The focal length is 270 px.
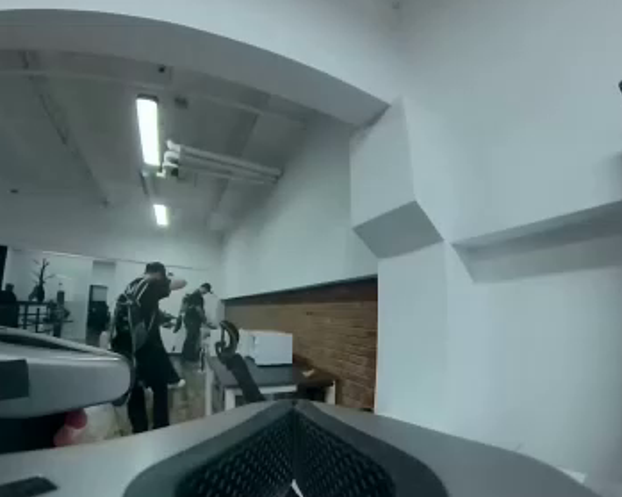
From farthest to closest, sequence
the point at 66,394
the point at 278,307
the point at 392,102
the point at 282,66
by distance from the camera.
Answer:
the point at 278,307 > the point at 392,102 > the point at 282,66 > the point at 66,394

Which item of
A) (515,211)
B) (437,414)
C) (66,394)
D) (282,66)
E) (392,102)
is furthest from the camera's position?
(392,102)

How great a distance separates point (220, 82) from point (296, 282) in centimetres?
194.9

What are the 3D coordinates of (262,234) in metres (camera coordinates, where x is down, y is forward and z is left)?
(-0.183, 3.363, 0.608)

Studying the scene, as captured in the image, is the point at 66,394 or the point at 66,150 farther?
the point at 66,150

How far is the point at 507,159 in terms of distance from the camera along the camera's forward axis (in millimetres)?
817

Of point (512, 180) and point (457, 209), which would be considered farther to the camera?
point (457, 209)

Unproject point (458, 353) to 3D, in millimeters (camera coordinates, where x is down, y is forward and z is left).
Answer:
(394, 910, -569)

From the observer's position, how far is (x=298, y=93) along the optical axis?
3.744 ft

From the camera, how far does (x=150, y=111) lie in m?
2.088

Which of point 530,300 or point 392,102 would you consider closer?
point 530,300

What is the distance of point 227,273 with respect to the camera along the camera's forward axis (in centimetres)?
520.1

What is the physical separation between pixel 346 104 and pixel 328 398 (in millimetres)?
1804

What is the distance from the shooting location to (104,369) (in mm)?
114

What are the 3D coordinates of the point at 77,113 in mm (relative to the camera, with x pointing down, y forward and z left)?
(-1752, 2542, 2880)

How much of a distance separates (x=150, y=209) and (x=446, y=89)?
5.779 meters

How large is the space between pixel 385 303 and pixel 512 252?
0.595m

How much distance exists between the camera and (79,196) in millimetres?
4653

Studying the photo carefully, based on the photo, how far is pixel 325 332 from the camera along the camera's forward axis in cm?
202.0

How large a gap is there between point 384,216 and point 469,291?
1.553 ft

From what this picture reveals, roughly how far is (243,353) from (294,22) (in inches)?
94.45

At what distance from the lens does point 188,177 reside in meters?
3.323

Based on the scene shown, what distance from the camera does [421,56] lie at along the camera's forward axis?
4.091ft
